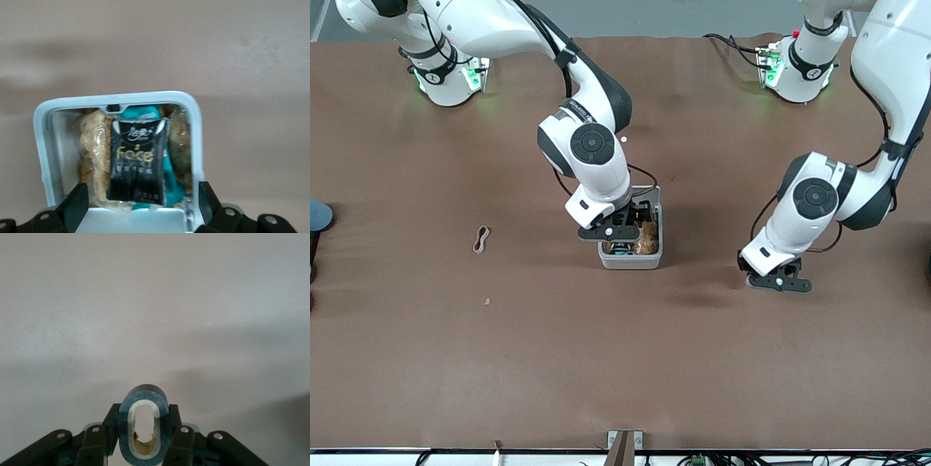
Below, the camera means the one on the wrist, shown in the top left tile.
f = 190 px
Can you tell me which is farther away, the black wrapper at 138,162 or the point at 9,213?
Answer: The point at 9,213.
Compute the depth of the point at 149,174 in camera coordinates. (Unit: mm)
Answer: 163 mm.
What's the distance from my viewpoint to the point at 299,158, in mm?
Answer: 275 mm.
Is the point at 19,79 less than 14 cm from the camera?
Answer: No.
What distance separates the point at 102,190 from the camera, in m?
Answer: 0.178 m.
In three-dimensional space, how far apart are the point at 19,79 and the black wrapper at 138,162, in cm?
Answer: 24.8 cm.
